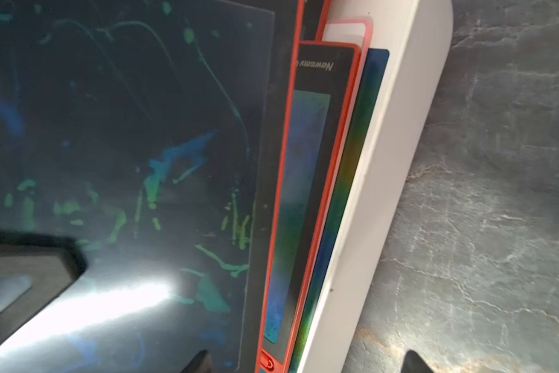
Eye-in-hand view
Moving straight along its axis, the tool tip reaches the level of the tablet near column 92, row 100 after 4.9 centimeters.
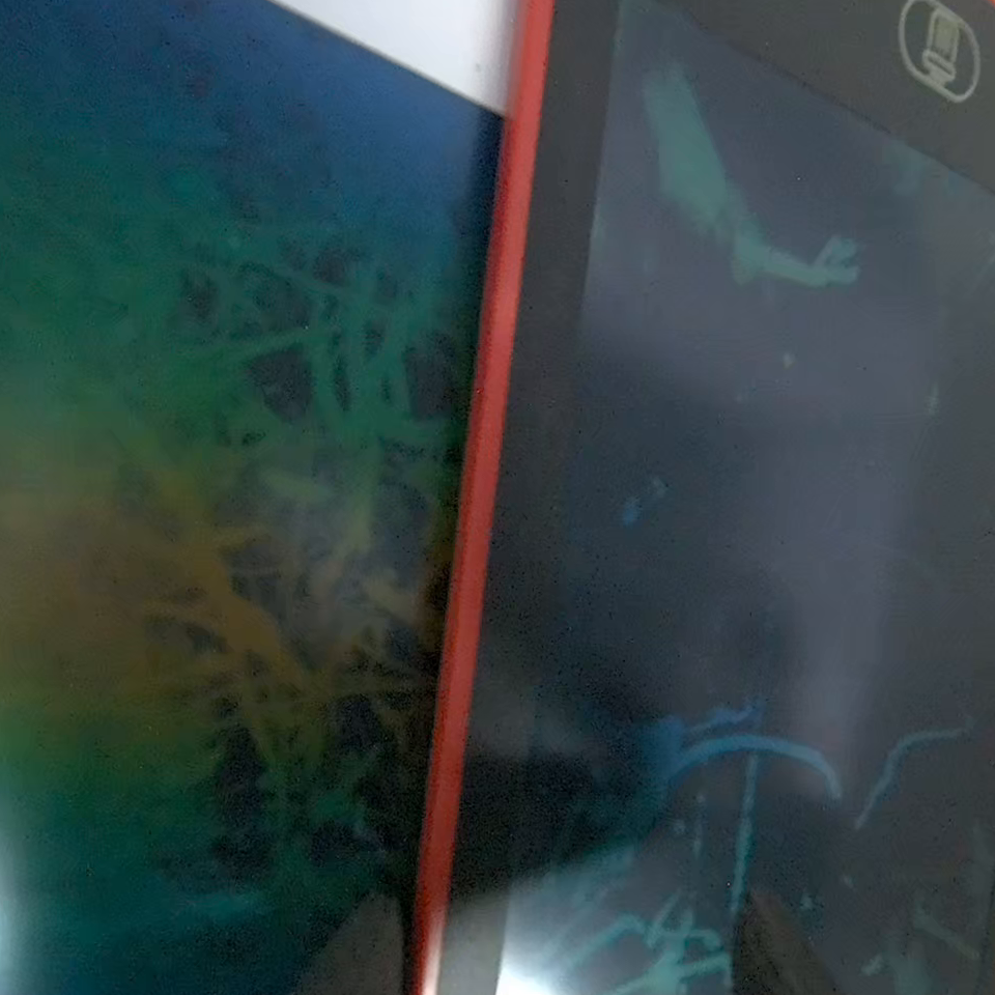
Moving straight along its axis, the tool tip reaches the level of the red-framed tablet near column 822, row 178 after 5.7 centimeters.
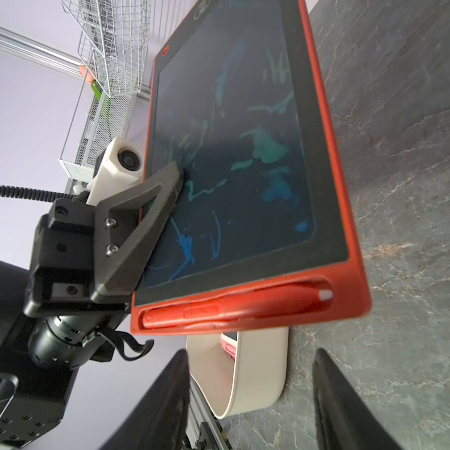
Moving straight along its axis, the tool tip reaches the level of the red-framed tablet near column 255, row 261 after 1.4 centimeters.
